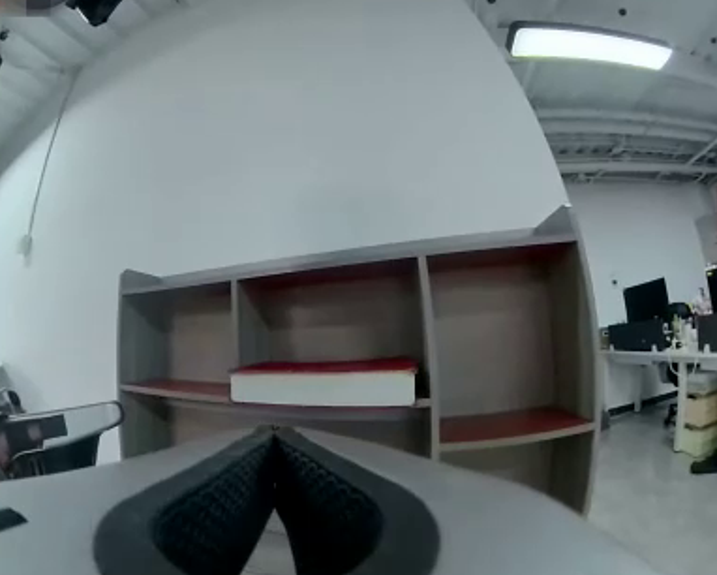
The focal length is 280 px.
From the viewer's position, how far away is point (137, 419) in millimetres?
457

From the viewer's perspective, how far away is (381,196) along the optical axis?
1.889 ft

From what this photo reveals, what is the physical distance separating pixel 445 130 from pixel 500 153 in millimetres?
122

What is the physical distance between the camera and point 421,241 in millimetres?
548

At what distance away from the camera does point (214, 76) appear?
0.703m

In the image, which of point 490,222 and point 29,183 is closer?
point 490,222

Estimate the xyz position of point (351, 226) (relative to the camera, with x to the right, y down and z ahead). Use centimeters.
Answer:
(-1.1, -12.2, 57.1)

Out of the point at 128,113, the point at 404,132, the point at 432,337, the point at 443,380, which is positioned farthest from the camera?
the point at 128,113

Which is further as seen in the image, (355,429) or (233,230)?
(233,230)

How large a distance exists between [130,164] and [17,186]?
1.208 metres

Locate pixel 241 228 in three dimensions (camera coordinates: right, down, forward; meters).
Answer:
(-0.260, -0.138, 0.596)

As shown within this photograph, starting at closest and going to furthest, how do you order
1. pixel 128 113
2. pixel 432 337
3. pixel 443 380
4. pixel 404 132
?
pixel 432 337 < pixel 443 380 < pixel 404 132 < pixel 128 113

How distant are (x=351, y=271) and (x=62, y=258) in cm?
106.4

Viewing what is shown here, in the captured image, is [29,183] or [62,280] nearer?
[62,280]

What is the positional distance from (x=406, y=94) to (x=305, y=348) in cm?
61.2

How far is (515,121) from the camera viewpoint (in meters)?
0.578

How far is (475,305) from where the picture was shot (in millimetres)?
515

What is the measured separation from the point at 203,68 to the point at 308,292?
0.866 metres

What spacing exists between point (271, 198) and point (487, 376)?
0.560 m

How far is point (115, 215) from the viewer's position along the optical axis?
65.9 centimetres

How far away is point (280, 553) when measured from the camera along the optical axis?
44.1cm

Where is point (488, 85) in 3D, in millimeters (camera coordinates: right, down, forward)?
(331, -463, 598)

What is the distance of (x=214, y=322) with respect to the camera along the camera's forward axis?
0.566 meters
